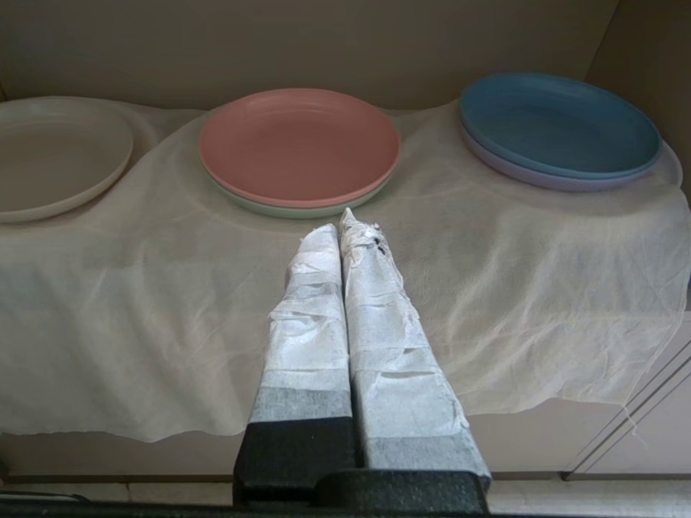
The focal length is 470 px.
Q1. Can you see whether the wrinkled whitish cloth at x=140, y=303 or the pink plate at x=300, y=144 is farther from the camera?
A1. The pink plate.

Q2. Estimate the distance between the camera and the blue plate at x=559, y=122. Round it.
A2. 55 centimetres.

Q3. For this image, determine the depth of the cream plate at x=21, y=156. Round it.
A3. 44 centimetres.

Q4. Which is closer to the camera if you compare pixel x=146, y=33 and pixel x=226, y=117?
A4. Pixel x=226, y=117.

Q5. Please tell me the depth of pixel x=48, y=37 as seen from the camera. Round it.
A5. 55 centimetres.

